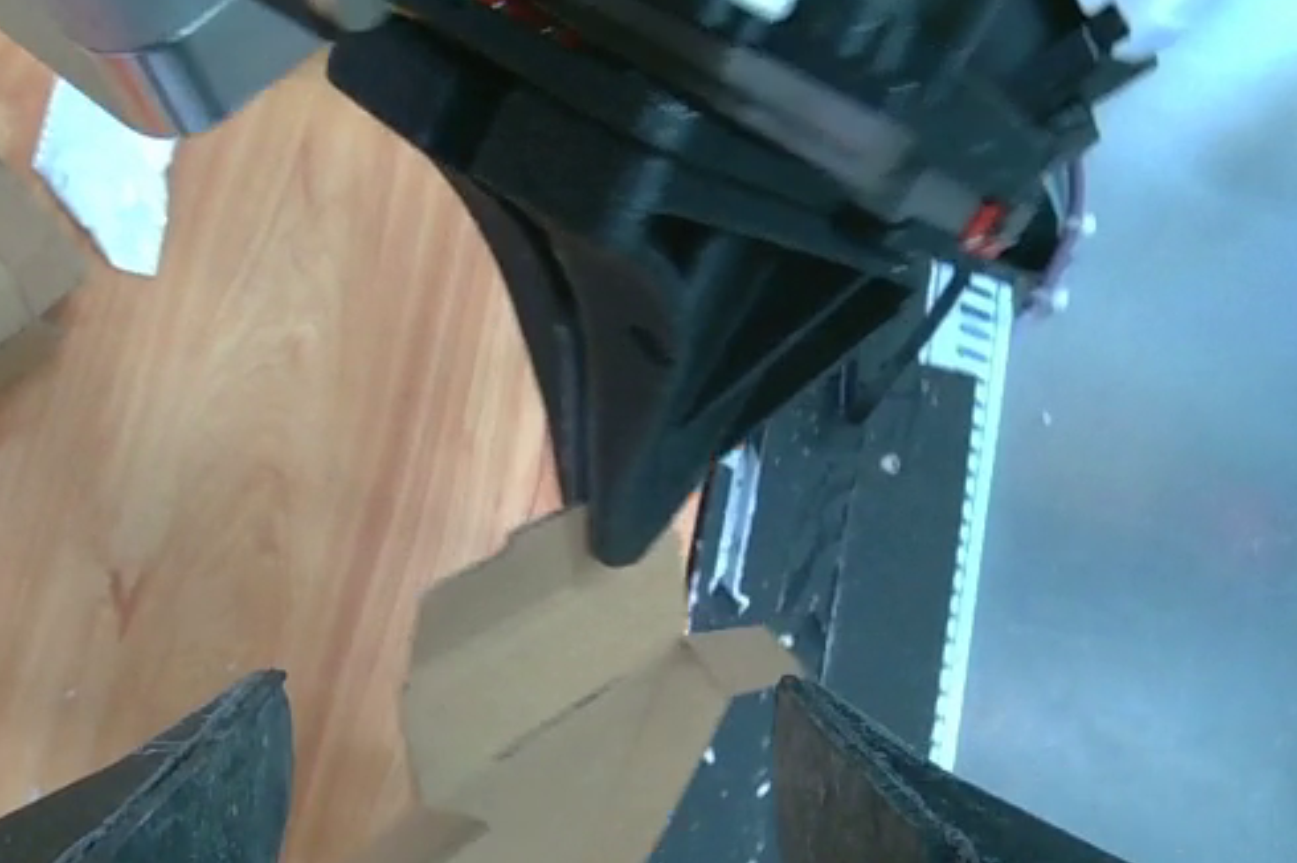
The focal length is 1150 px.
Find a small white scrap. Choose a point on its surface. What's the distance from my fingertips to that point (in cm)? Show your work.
Where the fingertips would meet: at (528, 701), depth ≈ 14.9 cm
Small white scrap: at (101, 165), depth ≈ 41.7 cm
Ahead = object depth - fingertip depth = 41.7 - 14.9 = 26.8 cm
Right of the fingertips ≈ -15.9 cm
Down from the fingertips ≈ -16.4 cm
Distance = √(ahead² + right² + down²) = √(26.8² + (-15.9)² + (-16.4)²) = 35.2 cm
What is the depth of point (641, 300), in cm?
15.1
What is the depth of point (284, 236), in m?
0.435
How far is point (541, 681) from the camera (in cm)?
23.7
